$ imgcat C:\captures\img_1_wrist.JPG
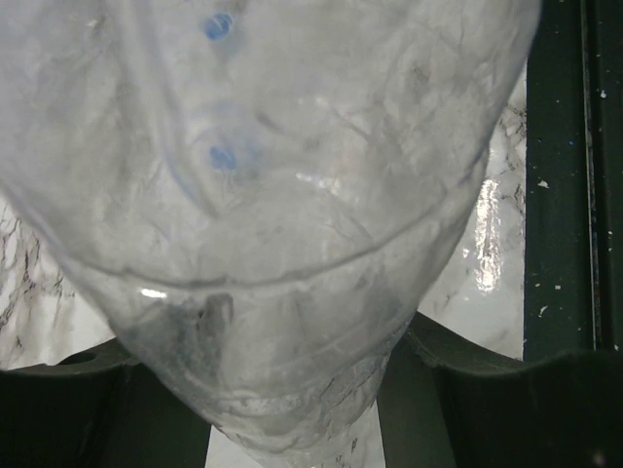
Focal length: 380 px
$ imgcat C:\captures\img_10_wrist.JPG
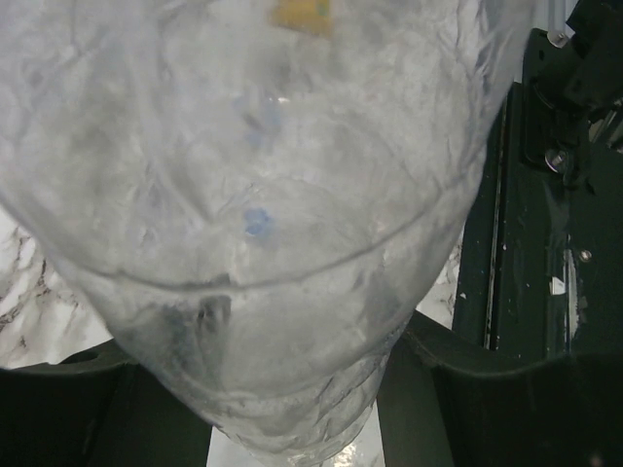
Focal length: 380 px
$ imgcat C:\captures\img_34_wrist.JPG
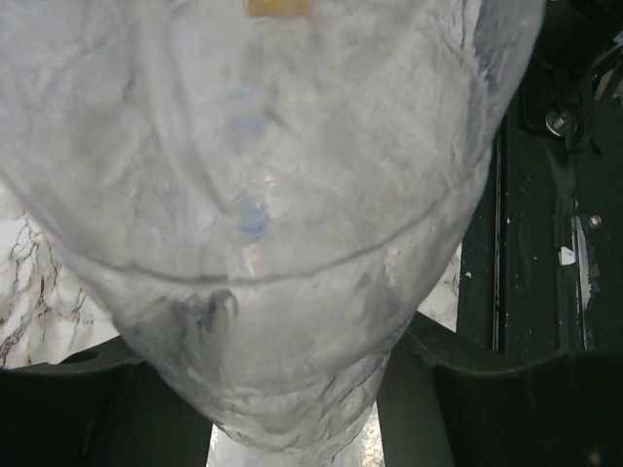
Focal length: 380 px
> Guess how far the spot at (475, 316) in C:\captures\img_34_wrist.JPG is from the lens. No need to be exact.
12 in
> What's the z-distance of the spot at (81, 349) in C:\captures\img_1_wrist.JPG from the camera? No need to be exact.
9 in
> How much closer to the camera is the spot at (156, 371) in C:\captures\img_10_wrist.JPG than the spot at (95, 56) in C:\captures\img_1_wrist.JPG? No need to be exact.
8 in
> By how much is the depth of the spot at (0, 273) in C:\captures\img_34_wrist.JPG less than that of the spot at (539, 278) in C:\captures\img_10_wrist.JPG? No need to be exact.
2 in
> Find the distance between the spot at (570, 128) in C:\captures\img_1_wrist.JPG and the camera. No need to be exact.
9 in
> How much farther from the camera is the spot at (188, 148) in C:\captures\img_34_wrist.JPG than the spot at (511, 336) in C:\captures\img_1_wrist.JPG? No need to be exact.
6 in
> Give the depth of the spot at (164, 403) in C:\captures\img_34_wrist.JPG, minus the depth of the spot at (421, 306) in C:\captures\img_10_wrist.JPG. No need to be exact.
-8 in
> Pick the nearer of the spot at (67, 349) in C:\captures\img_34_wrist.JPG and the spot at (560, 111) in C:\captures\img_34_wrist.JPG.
The spot at (67, 349) in C:\captures\img_34_wrist.JPG
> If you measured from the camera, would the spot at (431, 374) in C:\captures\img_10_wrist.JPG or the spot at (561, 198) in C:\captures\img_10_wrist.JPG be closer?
The spot at (431, 374) in C:\captures\img_10_wrist.JPG
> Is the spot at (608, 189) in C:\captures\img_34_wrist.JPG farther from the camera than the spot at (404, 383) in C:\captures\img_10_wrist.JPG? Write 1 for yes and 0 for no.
1
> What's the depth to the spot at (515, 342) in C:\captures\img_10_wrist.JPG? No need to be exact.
12 in
